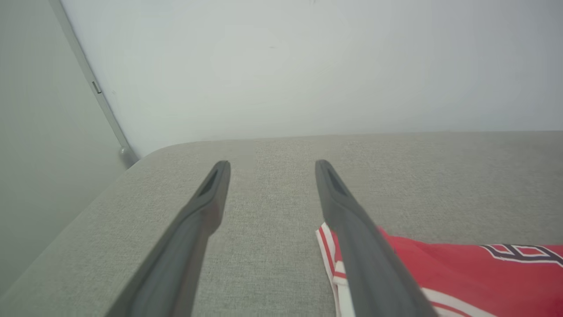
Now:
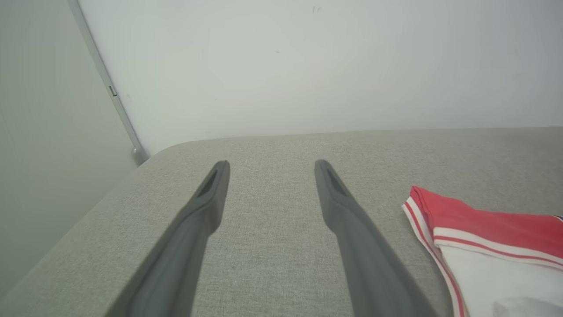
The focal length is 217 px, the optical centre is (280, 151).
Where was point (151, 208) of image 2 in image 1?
[136, 224]
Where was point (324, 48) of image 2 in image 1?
[324, 41]
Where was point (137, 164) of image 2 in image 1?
[126, 165]
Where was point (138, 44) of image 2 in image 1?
[123, 37]
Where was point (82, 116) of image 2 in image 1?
[63, 116]
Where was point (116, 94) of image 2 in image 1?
[100, 91]
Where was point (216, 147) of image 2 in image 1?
[209, 150]
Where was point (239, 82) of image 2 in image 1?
[233, 78]
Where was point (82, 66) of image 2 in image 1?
[62, 62]
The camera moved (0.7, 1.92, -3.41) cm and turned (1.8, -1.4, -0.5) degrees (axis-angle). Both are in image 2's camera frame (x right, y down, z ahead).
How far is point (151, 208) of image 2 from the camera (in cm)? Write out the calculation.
In image 1: (136, 224)
Lens distortion: small
With the camera's turn undone = (136, 224) rotated by (-1.8, 1.4, 0.5) degrees = (141, 229)
Parallax in y = 229 - 208 = 21 px
Pixels from centre = 229 - 151 = 78 px
Depth = (focal length · move down - pixels from centre · move ahead) / parallax = (217 · 1.92 - 78 · (-3.41)) / 21 = (416.64 - (-265.98)) / 21 = 682.62 / 21 = 32.5 cm
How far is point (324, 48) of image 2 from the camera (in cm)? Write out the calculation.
In image 1: (324, 41)
Lens distortion: small
With the camera's turn undone = (324, 41) rotated by (-1.8, 1.4, 0.5) degrees = (330, 49)
Parallax in x = 330 - 324 = 6 px, too small to triangulate
Depth by eye ≈ 57.5 cm
